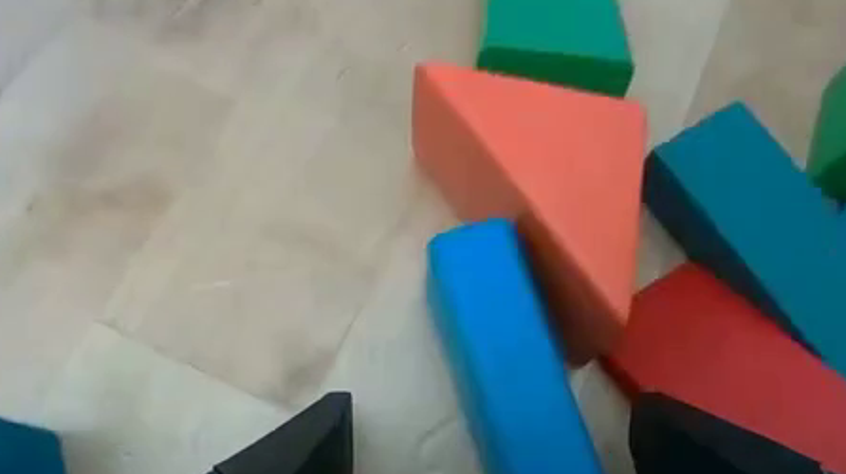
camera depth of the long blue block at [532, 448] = 9 cm
